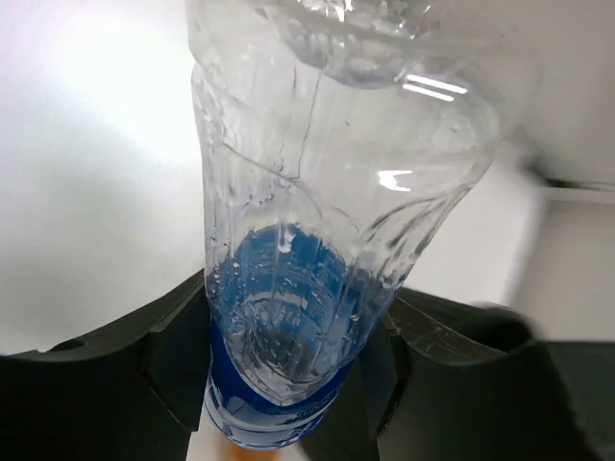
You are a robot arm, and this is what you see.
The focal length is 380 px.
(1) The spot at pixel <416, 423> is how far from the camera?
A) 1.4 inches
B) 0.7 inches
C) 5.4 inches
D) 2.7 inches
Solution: D) 2.7 inches
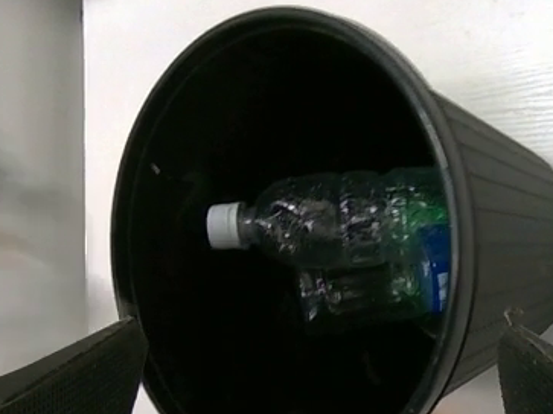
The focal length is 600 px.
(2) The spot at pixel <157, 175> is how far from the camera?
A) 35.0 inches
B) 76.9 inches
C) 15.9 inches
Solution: C) 15.9 inches
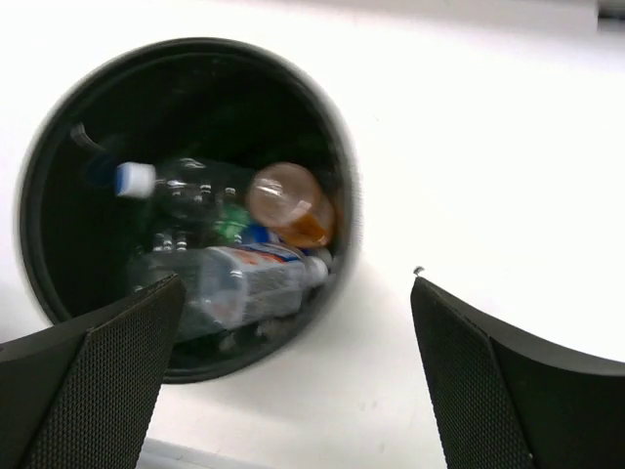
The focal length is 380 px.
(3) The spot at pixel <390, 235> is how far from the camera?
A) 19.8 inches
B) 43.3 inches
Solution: A) 19.8 inches
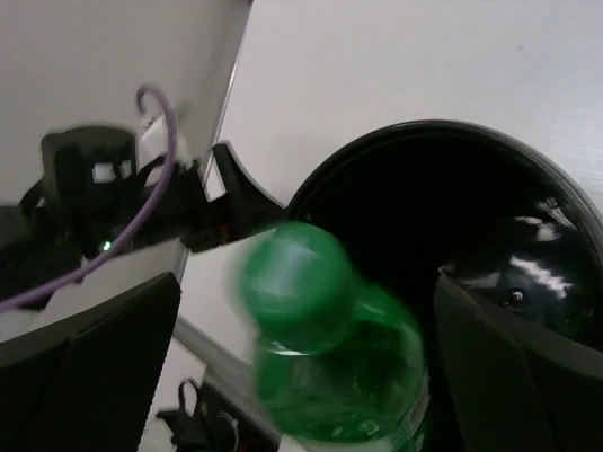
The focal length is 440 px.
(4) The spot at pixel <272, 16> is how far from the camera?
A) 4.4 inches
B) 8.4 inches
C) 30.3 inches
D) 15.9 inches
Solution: C) 30.3 inches
